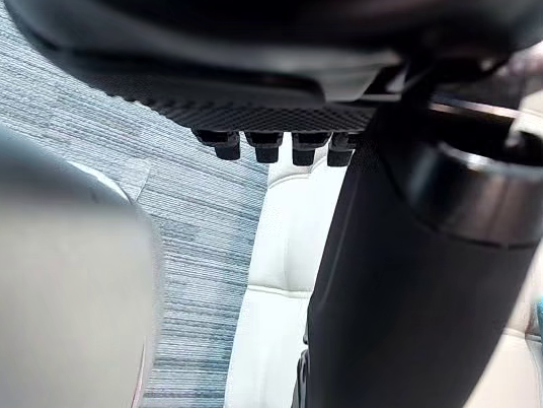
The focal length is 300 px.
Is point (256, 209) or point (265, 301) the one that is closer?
point (265, 301)

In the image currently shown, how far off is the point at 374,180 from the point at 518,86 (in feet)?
0.083

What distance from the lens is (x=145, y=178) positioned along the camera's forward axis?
59.9 cm

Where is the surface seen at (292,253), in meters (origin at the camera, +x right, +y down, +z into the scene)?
(0.034, 0.079, 0.481)

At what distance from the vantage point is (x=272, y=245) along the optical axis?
524 mm

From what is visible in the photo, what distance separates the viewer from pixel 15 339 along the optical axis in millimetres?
162

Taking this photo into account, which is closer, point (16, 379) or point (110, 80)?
point (110, 80)

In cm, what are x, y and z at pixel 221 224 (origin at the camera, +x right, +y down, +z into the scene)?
(-10.4, 4.4, 64.0)

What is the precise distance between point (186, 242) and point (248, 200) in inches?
6.16

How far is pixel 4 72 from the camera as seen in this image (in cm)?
54.2

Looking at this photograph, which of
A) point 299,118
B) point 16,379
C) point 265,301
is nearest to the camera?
point 299,118

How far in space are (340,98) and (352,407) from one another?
57 mm

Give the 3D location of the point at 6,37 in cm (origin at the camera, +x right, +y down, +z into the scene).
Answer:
(-46.1, -29.1, 55.1)

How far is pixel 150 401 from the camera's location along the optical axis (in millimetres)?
538

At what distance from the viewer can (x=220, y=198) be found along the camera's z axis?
0.649 meters

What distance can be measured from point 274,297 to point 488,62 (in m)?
0.469

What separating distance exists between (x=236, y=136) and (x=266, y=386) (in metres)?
0.424

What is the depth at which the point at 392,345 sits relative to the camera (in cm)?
4.8

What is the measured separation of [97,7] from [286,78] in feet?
0.093

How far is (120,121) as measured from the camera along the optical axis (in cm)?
59.8

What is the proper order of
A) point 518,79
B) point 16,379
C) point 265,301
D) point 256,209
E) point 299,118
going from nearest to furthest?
point 518,79 < point 299,118 < point 16,379 < point 265,301 < point 256,209

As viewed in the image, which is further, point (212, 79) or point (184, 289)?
point (184, 289)

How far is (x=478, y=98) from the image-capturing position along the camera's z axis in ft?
0.144
